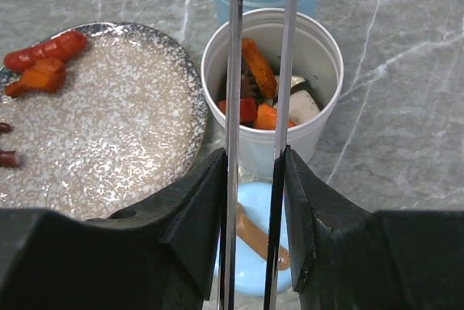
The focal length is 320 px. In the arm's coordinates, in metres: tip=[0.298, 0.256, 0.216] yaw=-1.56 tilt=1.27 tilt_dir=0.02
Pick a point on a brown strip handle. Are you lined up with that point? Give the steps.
Brown strip handle: pixel (257, 235)
Going straight down, the gripper lands at: (267, 206)
Gap right in the picture ≈ -0.009 m
Gap up in the picture ≈ -0.028 m
Picture right, in the arm's axes = (cos(yaw), sin(yaw)) = (cos(-1.56), sin(-1.56)) = (0.011, -1.000)
Picture up, in the arm's axes = (-sin(yaw), cos(yaw)) = (1.000, 0.011)
Move = gap right × picture right + gap up × picture up = -0.009 × (0.011, -1.000) + (-0.028) × (1.000, 0.011) = (-0.028, 0.009) m
Target = tip + move = (0.298, 0.256) + (-0.028, 0.009) = (0.270, 0.265) m
Distance to move = √((-0.028)² + 0.009²) = 0.029 m
Lined up (within 0.02 m)? 0.029 ≥ 0.02, so no
